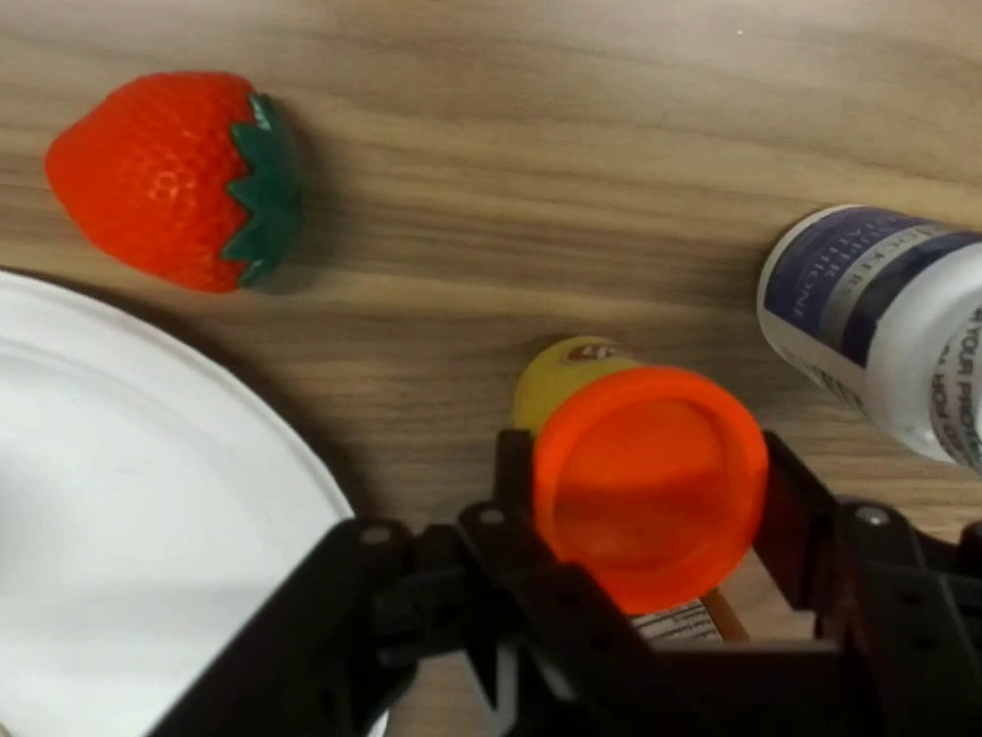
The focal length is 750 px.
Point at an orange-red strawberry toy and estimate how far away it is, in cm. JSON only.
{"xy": [168, 167], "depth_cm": 14.0}
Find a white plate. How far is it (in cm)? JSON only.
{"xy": [123, 503], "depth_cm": 20.6}
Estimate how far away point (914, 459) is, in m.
0.231
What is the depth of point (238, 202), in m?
0.145
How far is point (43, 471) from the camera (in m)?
0.200
